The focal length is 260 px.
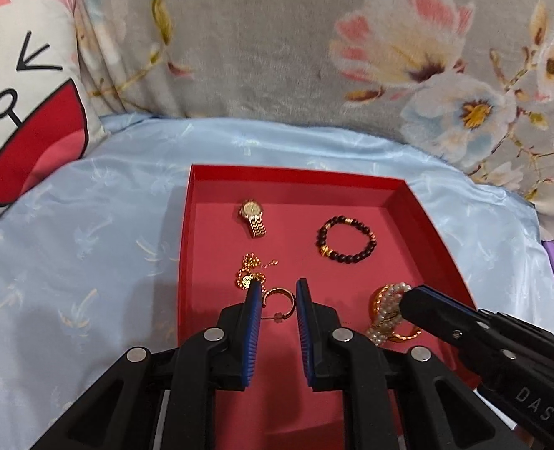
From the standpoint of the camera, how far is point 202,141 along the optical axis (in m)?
0.309

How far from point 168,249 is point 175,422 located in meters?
0.190

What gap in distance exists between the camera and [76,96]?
8.81 inches

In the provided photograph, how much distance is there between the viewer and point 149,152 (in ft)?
0.869

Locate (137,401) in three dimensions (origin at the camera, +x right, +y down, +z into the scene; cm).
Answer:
(-3.6, 4.6, 4.8)

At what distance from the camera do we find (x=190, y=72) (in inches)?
11.39

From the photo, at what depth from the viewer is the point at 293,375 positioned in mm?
165

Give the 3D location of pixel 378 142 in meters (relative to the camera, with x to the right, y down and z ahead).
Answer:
(0.152, -0.124, 0.351)

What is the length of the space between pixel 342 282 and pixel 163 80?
1.135 ft

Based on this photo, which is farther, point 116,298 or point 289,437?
point 116,298

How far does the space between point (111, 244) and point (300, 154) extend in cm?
24.9

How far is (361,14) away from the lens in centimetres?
21.3

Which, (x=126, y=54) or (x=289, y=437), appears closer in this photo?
(x=289, y=437)

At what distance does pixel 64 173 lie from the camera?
0.222 metres

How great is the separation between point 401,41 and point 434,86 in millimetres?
89

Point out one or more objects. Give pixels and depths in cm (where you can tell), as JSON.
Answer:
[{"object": "red tray", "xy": [424, 215], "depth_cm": 24.7}, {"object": "gold hoop earring", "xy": [278, 297]}, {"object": "beaded bracelet", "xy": [345, 240]}, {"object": "watch", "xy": [253, 217], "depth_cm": 24.1}]

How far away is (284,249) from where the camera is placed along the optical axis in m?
0.240

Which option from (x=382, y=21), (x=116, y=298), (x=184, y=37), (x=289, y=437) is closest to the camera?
(x=289, y=437)
